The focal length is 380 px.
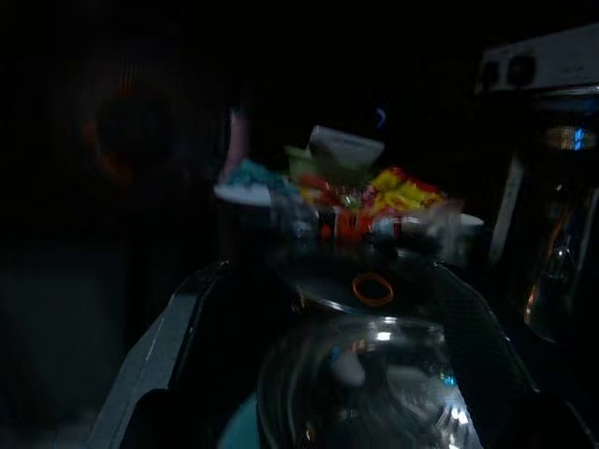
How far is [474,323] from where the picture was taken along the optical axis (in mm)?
85

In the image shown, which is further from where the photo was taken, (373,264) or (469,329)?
(373,264)

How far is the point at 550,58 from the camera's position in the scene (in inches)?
22.69

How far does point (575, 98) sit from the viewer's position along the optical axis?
0.293 metres

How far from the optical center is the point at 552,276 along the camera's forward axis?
322 mm

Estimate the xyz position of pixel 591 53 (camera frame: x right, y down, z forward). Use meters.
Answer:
(0.407, -0.225, 0.525)

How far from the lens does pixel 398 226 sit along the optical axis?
52.0 cm

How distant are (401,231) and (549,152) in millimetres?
232

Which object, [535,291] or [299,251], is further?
[299,251]

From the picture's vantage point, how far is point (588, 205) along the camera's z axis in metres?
0.289

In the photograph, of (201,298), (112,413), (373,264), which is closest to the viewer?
(112,413)

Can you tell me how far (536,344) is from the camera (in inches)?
2.88

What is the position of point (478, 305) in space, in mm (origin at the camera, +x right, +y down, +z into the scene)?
(40, 20, 84)

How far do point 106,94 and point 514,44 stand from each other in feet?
2.205

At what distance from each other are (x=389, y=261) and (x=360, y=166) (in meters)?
0.454

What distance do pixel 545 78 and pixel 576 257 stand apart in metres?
0.404

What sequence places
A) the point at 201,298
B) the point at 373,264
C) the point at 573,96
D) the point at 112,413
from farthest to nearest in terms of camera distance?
the point at 373,264 > the point at 573,96 > the point at 201,298 > the point at 112,413

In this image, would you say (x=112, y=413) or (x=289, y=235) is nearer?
(x=112, y=413)

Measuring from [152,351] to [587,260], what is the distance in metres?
0.344

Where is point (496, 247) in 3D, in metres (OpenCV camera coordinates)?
(0.200, 0.031, 0.379)

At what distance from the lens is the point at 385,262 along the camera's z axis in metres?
0.500

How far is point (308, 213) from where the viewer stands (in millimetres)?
588
